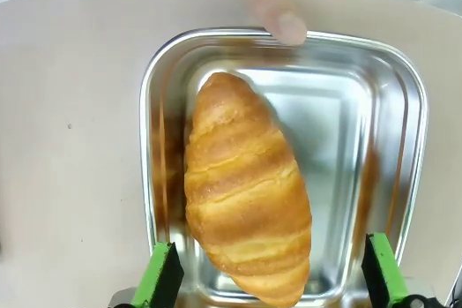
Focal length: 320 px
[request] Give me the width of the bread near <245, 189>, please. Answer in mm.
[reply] roughly 64 millimetres
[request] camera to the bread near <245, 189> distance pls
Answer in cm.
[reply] roughly 15.3 centimetres
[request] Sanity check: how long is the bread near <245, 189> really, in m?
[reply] roughly 0.115 metres
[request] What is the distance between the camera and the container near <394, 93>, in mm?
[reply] roughly 148 millimetres
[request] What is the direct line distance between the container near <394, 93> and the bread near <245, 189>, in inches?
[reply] roughly 3.5 inches
